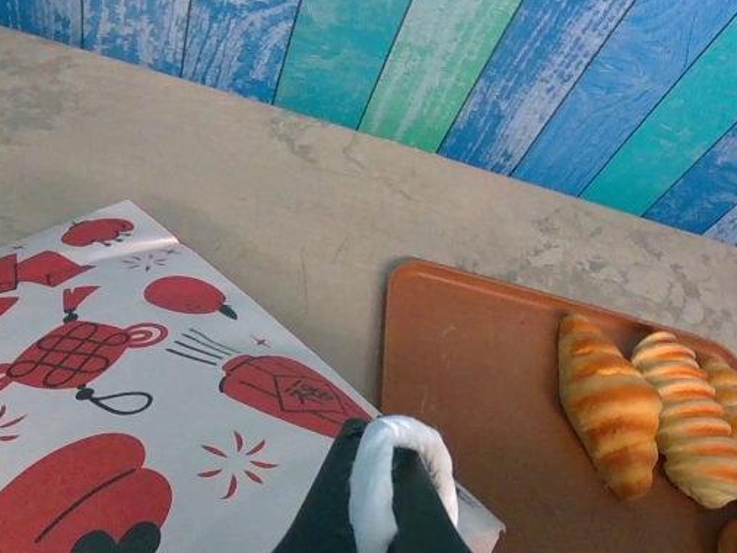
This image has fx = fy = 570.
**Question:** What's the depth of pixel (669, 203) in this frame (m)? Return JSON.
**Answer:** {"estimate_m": 0.694}

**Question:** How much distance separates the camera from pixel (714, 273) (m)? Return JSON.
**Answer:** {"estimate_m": 0.665}

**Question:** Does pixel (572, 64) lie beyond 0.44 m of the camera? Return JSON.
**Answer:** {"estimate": true}

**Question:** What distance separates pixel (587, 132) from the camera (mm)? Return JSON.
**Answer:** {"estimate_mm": 615}

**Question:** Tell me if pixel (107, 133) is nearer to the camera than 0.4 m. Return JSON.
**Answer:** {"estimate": false}

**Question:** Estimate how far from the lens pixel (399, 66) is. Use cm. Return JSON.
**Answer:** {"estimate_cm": 55.8}

